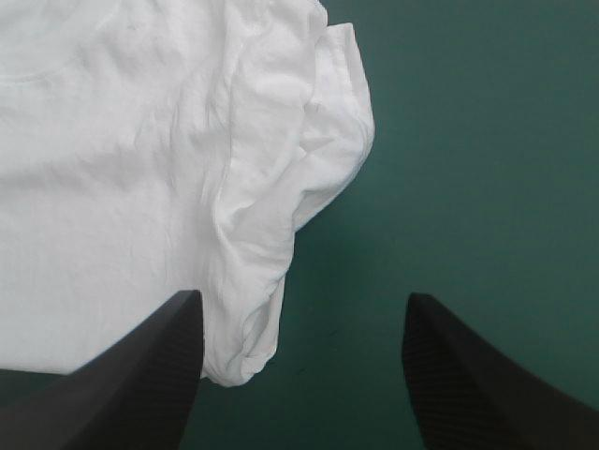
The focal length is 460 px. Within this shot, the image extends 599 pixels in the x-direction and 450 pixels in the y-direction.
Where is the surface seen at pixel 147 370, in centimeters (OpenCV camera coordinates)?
(-2.7, 3.0, 8.3)

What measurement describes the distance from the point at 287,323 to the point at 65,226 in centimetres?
15.6

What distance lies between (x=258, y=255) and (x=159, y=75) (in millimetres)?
131

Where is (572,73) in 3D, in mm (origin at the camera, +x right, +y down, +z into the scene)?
(175, -83, 298)

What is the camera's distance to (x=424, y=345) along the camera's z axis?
4.10 inches

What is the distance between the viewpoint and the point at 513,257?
0.979ft

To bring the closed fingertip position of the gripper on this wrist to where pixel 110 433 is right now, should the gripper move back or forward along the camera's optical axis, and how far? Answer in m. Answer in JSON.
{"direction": "back", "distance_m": 0.055}

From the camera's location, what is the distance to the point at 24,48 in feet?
0.99

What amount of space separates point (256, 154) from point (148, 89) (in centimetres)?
8.1

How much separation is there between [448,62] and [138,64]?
0.655 feet

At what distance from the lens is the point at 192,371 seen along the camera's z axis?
111 millimetres

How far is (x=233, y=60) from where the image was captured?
28.8 cm

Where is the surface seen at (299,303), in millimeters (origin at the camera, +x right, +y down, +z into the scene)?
(1, 65, 301)

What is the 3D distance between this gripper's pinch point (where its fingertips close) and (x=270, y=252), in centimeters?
16.3

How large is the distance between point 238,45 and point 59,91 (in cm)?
12.0

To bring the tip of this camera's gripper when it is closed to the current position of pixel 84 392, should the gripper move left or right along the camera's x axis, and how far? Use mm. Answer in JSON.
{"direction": "left", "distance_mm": 35}

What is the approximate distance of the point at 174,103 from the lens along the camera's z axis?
0.958ft

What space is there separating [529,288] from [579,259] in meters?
0.04

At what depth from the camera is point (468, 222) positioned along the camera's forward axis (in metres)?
0.30

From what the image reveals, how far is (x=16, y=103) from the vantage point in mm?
301

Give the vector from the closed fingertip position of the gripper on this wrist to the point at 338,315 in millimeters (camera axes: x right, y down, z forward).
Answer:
(25, 41, 178)

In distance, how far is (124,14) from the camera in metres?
0.30
